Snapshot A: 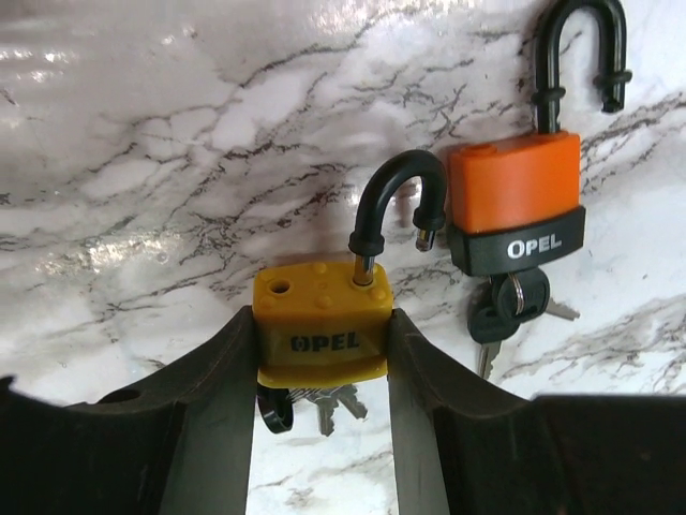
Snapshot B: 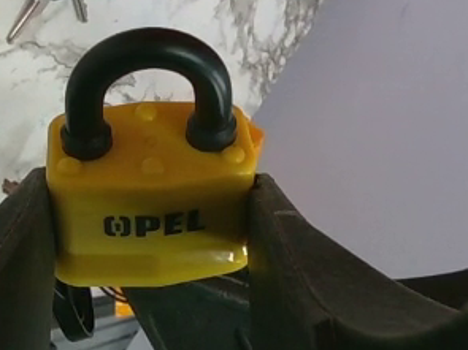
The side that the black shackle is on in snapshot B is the left.
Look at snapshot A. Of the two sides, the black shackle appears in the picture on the right.
